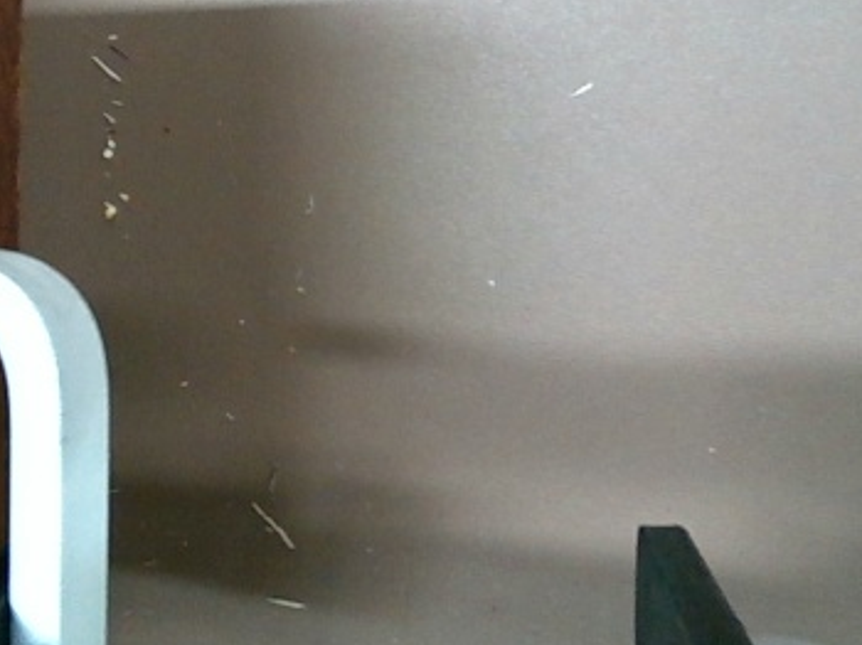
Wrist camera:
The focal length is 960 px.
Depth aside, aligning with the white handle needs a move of 1.6 inches to the left and 1.9 inches up.
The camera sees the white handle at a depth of 4.9 inches.
